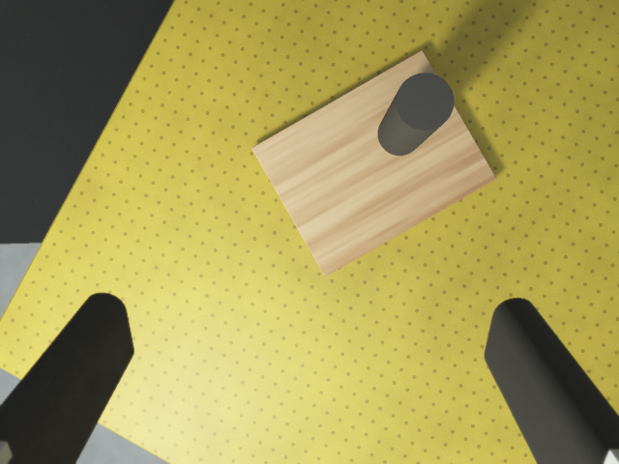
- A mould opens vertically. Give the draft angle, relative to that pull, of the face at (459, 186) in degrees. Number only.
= 90
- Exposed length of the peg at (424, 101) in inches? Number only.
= 2.7
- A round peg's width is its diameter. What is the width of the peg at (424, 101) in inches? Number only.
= 1.1
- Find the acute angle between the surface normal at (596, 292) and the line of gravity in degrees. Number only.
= 0
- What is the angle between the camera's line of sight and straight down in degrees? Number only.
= 1
